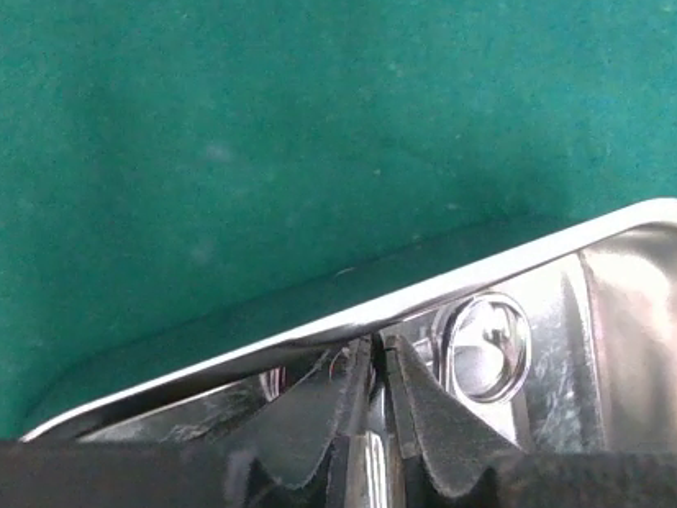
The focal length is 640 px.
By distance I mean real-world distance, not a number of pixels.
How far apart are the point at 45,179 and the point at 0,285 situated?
0.021 m

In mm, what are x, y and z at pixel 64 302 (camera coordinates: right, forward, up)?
(-52, 125, -9)

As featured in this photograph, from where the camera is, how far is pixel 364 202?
14.5 centimetres

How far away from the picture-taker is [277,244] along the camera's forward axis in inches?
5.46

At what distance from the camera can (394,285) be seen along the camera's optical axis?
0.129 m

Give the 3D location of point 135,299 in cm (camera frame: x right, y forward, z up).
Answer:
(-4.0, 12.9, -0.9)

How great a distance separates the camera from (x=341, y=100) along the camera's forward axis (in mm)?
139

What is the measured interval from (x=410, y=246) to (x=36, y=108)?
0.082 m

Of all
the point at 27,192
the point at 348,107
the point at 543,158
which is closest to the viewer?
the point at 27,192

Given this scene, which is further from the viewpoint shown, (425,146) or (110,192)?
(425,146)

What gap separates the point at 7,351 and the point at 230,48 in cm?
7.2

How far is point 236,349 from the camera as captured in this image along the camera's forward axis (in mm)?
121

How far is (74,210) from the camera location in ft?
0.402

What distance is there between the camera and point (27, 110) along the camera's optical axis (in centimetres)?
11.7

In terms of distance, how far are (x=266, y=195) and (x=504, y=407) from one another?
0.274 ft

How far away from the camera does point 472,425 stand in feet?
0.292

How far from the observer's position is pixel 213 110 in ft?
0.424

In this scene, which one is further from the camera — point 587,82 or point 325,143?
point 587,82

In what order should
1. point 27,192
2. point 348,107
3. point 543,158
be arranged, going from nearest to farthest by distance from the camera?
point 27,192 < point 348,107 < point 543,158

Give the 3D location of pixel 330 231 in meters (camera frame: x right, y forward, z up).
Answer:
(-0.002, 0.143, 0.005)

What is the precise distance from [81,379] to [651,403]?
146mm

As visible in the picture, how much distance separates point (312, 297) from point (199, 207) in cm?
2.9
